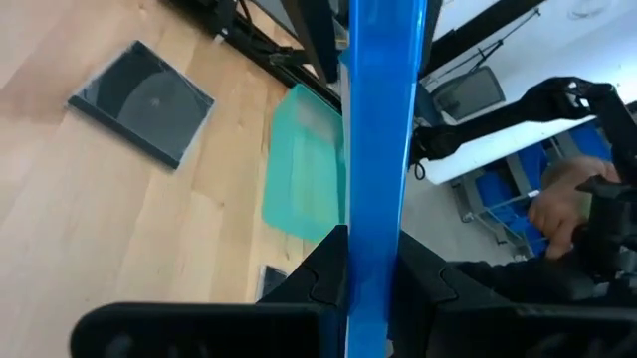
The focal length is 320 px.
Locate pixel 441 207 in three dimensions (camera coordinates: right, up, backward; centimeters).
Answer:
(121.6, -25.3, -326.1)

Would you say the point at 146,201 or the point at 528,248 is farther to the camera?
the point at 528,248

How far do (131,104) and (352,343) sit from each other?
1.268 feet

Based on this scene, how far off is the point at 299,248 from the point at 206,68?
31.4 centimetres

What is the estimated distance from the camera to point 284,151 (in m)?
0.49

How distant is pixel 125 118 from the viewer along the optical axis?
359 millimetres

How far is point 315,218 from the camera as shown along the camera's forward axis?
54.8 cm

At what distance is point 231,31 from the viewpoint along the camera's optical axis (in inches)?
21.52

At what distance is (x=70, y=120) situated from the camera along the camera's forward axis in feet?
1.05

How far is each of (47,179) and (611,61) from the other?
3558mm

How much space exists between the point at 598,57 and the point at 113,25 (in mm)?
3449

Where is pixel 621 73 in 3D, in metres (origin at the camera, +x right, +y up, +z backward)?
(2.360, 0.861, -2.510)

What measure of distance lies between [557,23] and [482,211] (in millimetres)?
1883

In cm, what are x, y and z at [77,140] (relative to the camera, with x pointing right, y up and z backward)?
(-24.5, 4.2, -31.9)

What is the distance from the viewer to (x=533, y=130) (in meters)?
2.84

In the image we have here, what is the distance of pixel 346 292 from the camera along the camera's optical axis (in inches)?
2.85

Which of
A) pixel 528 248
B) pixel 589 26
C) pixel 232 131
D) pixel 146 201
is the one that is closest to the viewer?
pixel 146 201

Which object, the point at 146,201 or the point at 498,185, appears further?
the point at 498,185

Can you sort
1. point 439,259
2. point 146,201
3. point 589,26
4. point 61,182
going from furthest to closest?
point 589,26, point 146,201, point 61,182, point 439,259

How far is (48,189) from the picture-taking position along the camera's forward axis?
0.29 meters

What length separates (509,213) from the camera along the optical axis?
356.2 centimetres

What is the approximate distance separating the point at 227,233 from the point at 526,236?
4508 mm

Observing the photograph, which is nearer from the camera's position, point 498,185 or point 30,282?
point 30,282
